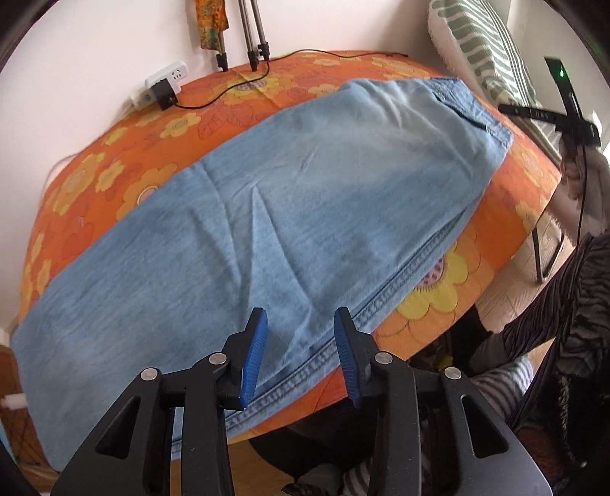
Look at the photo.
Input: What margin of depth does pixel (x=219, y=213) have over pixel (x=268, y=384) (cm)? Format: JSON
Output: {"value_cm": 5.7}
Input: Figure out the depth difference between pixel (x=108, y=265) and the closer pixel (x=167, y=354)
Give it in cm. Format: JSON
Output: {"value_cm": 3.9}
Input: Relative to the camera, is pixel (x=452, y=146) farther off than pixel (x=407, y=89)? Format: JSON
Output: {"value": false}
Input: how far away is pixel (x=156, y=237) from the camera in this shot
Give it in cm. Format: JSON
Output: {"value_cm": 18.0}
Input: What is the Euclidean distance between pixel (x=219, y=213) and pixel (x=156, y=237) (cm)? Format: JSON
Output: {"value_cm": 6.3}
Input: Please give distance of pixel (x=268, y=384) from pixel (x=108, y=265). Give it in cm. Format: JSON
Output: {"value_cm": 18.6}
